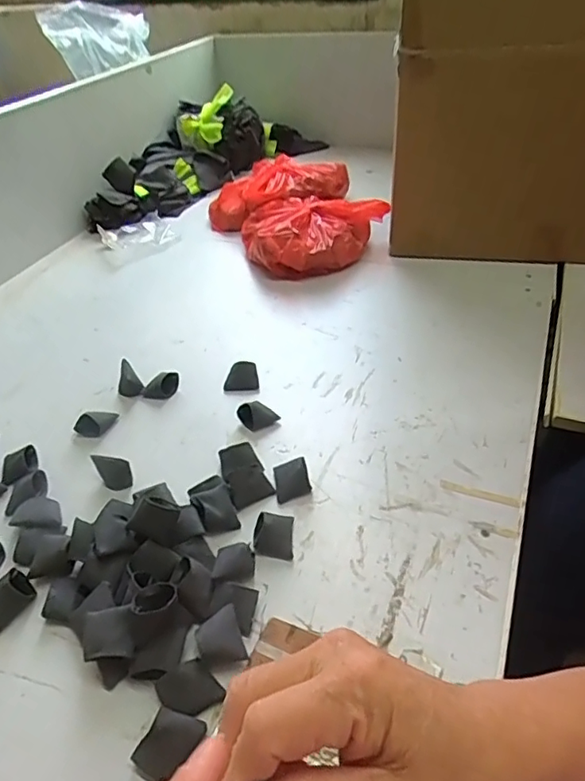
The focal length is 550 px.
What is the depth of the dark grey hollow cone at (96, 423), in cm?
64.2
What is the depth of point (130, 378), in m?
0.68
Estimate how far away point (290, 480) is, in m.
0.55
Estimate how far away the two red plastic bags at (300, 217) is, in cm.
97.9
